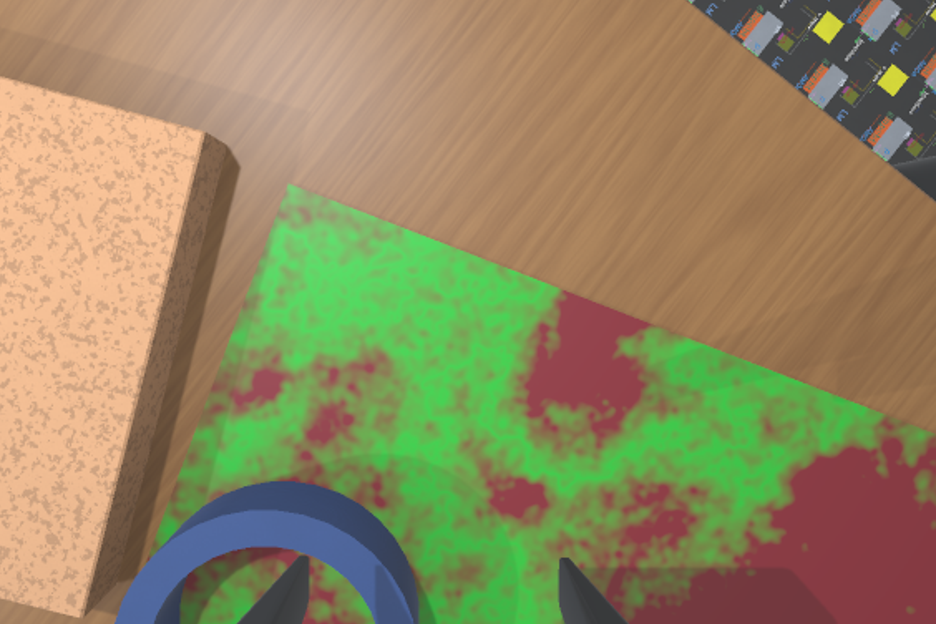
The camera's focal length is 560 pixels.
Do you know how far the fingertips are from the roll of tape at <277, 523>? 6.7 cm
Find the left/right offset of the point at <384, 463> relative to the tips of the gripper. 1.8 cm left
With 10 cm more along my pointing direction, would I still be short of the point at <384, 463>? no
